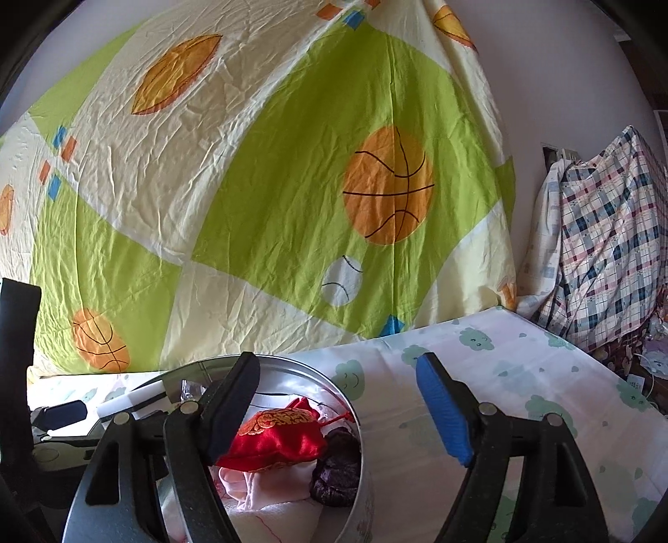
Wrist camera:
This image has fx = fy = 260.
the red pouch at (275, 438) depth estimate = 12.5 centimetres
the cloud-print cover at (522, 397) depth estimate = 20.0 centimetres
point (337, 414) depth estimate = 21.2 centimetres
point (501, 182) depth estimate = 31.6 centimetres
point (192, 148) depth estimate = 26.0 centimetres
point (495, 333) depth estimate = 32.8 centimetres
